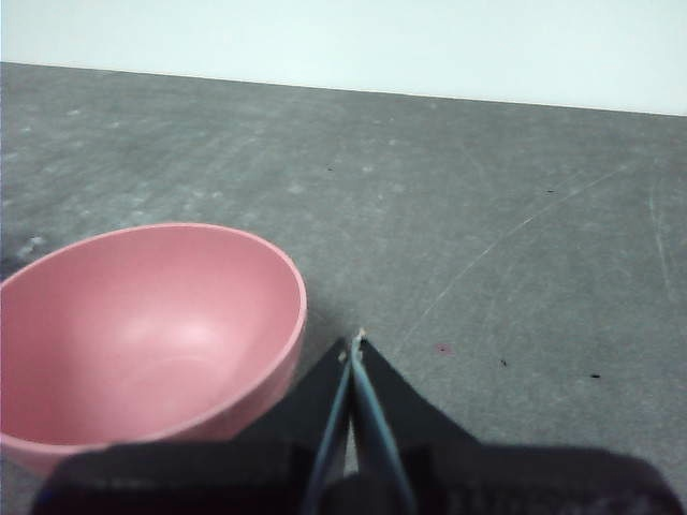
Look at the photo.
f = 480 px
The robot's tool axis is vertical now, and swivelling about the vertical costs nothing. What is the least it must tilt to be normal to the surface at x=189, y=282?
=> 67 deg.
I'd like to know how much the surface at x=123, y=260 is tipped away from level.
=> 71 deg.
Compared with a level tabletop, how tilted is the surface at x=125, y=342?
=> 54 deg.
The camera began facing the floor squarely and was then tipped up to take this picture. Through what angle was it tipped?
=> 54 deg.
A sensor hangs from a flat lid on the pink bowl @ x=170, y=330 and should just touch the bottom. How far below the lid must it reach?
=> 7.6 centimetres.
